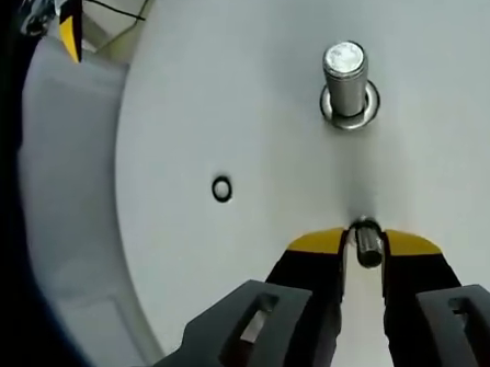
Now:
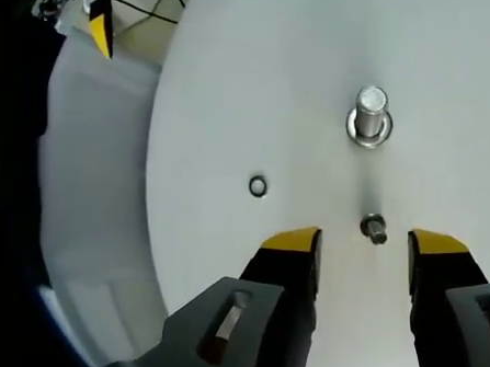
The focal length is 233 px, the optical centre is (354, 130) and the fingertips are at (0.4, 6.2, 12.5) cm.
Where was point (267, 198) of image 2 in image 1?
[232, 202]
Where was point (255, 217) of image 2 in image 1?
[221, 224]
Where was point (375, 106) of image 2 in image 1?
[347, 65]
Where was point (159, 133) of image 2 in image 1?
[127, 136]
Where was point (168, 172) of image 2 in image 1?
[136, 178]
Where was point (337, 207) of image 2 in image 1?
[317, 207]
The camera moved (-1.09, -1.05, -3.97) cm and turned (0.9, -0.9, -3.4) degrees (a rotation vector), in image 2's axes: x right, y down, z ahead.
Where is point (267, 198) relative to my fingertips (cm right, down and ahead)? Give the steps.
Match in image 1: (232, 202)
Lens distortion: too large to triangulate
Depth ≈ 18.2 cm
Right of the camera ≈ -7.3 cm
Down from the camera ≈ 5.8 cm
Offset = (right, down, depth) − fingertips = (-7.3, 5.8, 18.2) − (0.4, 6.2, 12.5) = (-7.7, -0.4, 5.7) cm
Between the fingers? no
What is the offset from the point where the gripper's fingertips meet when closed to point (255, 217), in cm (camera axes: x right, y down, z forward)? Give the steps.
Match in image 1: (221, 224)
Lens distortion: too large to triangulate
Depth ≈ 17.7 cm
Right of the camera ≈ -8.4 cm
Down from the camera ≈ 7.4 cm
Offset = (right, down, depth) − fingertips = (-8.4, 7.4, 17.7) − (0.4, 6.2, 12.5) = (-8.8, 1.2, 5.2) cm
Between the fingers? no
